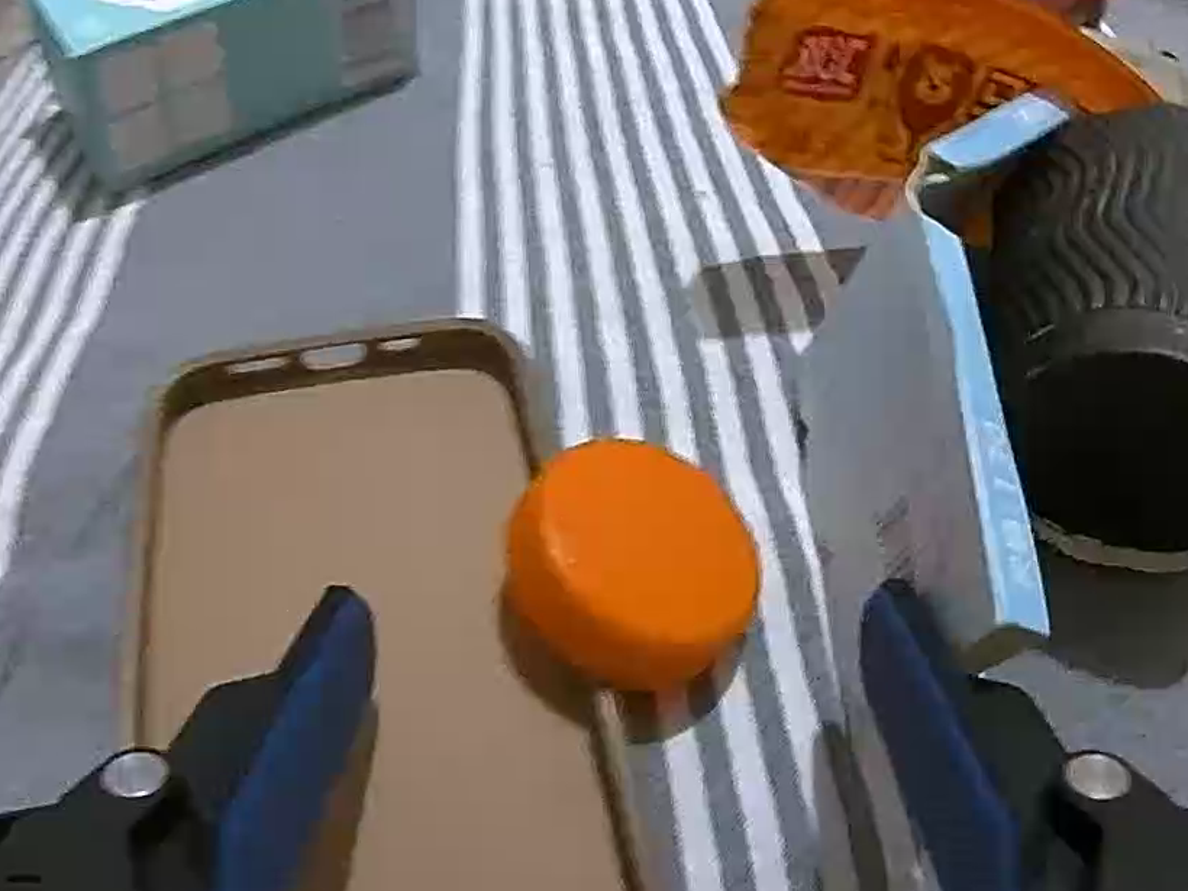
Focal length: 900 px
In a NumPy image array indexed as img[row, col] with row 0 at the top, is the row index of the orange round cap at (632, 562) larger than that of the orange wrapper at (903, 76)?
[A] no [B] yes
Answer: [B] yes
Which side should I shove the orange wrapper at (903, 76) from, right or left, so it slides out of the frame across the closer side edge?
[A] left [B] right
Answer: [A] left
